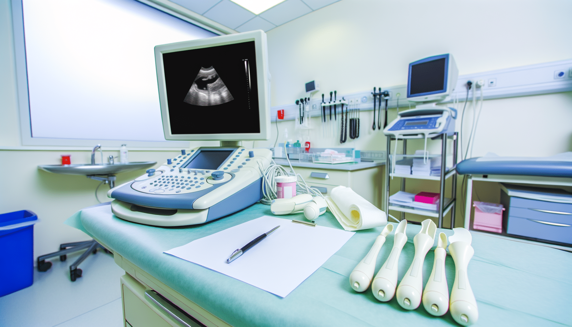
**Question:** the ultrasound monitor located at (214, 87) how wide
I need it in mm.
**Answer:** Maybe 331 millimetres.

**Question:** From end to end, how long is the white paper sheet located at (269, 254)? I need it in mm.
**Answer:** 313 millimetres or so.

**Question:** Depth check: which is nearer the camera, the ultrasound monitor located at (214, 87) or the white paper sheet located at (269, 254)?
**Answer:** The white paper sheet is in front.

